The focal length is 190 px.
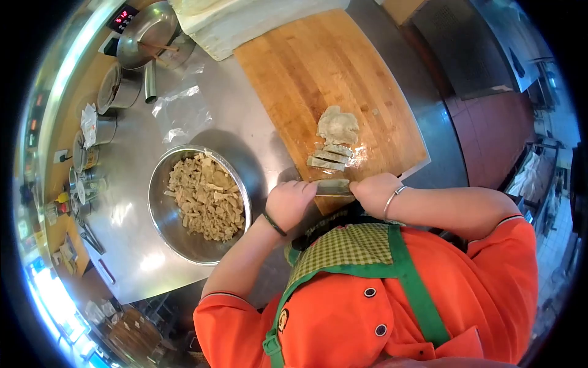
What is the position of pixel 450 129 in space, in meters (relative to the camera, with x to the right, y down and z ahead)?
(1.287, -0.519, 1.148)

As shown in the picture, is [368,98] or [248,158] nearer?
[368,98]

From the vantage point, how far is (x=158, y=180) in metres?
0.380

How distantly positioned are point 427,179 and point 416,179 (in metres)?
0.103

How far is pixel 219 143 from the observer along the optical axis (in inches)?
17.15

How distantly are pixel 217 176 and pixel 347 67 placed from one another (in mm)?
394

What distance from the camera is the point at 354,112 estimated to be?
39.1 centimetres

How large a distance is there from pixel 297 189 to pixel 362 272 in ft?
0.620

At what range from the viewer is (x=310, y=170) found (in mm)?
421

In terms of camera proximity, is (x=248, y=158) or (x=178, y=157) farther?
(x=248, y=158)

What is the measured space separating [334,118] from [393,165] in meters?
0.184

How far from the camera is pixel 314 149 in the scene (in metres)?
0.411

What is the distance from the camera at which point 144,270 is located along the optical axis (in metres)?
1.474

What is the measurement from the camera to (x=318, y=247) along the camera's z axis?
0.892 feet

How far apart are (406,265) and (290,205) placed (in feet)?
0.701

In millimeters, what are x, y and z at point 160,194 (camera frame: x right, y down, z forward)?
(-355, 11, 384)

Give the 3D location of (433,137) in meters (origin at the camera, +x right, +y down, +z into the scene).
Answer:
(1.140, -0.446, 1.257)

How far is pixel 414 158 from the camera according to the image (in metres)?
0.408

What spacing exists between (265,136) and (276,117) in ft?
0.891

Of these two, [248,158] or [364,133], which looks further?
[248,158]

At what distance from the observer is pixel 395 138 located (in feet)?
1.319
